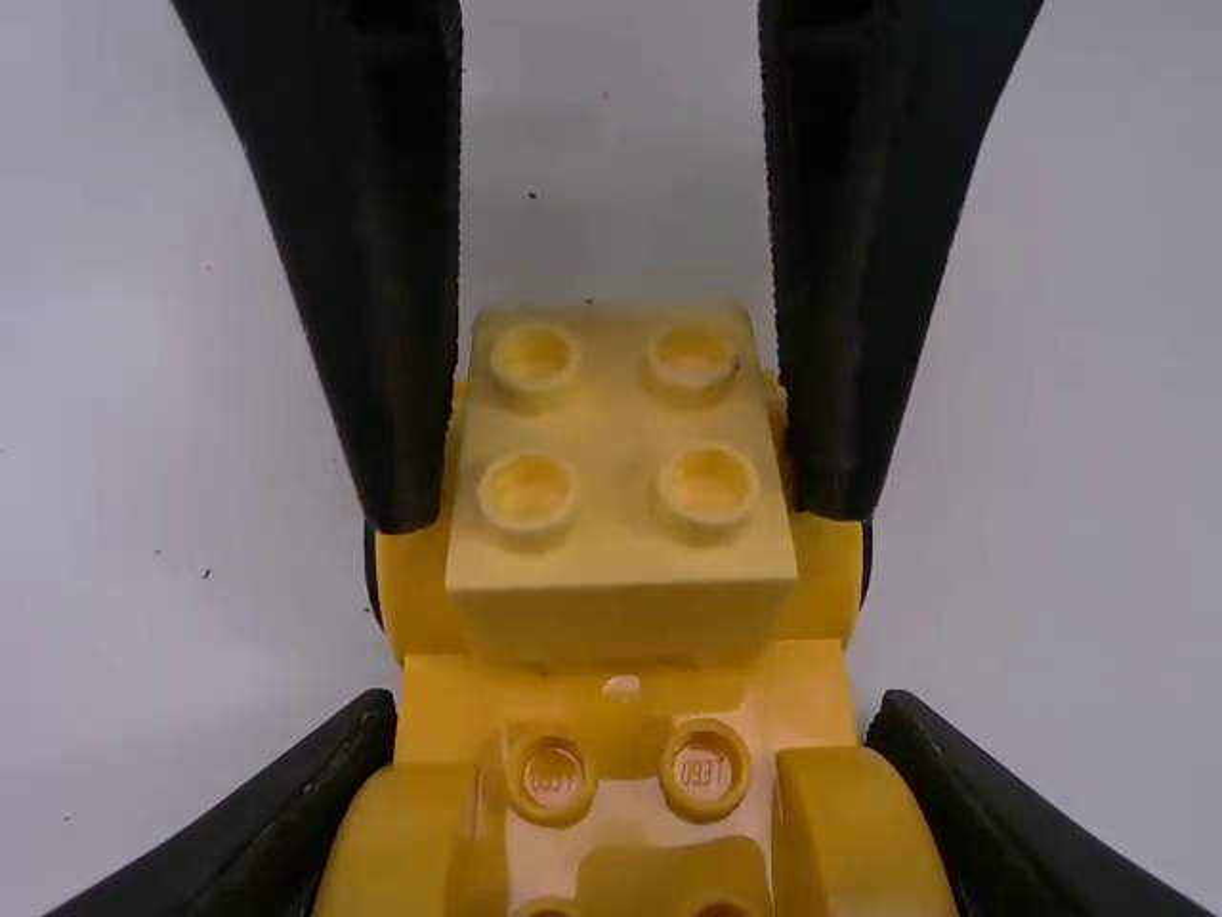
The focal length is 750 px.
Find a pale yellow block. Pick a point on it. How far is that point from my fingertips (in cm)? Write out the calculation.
Where the fingertips would meet: at (631, 736), depth ≈ 9.5 cm
Pale yellow block: at (621, 591), depth ≈ 7.1 cm
Ahead = object depth − fingertip depth = 7.1 − 9.5 = -2.4 cm
Right of the fingertips ≈ -0.1 cm
Down from the fingertips ≈ -2.3 cm
Distance = √(ahead² + right² + down²) = √((-2.4)² + (-0.1)² + (-2.3)²) = 3.3 cm
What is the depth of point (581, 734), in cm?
8.2
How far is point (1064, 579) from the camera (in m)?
0.113
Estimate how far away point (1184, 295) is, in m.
0.142
